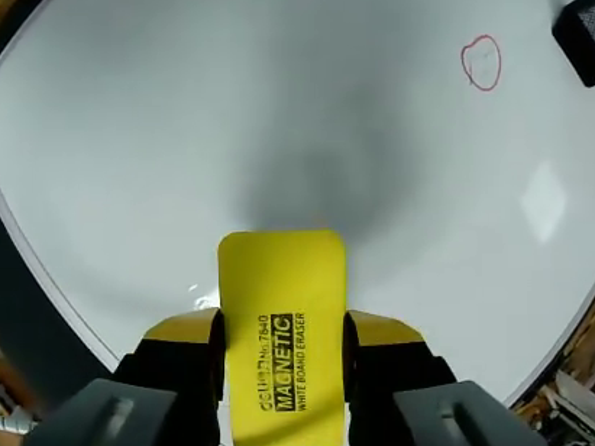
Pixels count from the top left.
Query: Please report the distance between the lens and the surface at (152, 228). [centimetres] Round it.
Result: ~18 cm
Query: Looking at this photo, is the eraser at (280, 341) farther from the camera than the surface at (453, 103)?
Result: no
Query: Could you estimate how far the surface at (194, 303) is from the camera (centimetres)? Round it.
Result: ~18 cm
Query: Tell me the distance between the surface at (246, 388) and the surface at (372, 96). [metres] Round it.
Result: ~0.17 m
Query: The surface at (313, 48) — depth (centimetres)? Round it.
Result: ~17 cm
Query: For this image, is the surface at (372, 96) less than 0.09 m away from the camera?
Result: no
